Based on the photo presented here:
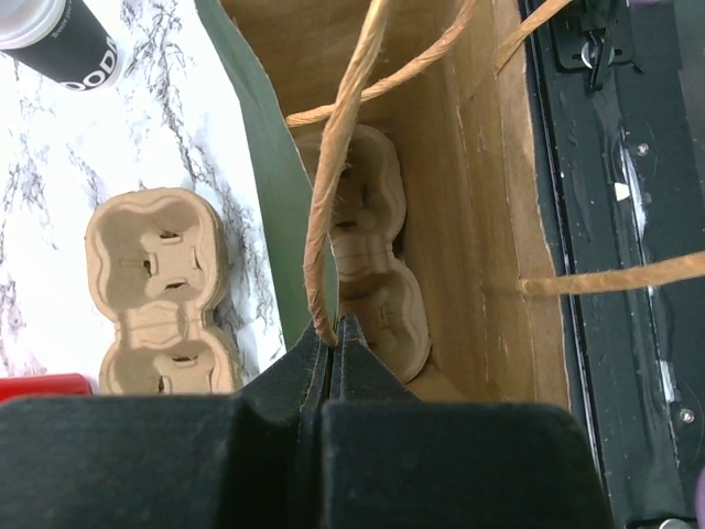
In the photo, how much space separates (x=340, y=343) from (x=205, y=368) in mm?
293

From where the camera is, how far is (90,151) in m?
0.409

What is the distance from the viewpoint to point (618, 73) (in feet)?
1.304

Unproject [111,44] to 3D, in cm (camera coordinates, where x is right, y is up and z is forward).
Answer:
(-22.3, 20.6, 39.1)

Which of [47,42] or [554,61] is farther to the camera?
[554,61]

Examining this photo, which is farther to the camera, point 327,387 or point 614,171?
point 614,171

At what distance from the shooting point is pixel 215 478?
34 millimetres

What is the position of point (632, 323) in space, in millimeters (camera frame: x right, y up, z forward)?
(248, -48, 383)

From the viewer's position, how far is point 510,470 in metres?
0.031

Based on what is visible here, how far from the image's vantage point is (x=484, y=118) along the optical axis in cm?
15.6

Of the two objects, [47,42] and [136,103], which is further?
[136,103]

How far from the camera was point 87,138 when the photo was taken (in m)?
0.410

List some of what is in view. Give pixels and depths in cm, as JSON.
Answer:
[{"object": "pulp cup carrier", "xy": [369, 287], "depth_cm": 37.6}]

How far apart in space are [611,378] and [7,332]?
0.556 metres

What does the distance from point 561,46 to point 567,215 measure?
15.8 cm

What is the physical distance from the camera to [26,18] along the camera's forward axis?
303mm

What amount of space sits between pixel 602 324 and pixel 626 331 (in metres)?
0.022

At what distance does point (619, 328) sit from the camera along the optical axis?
1.256 ft
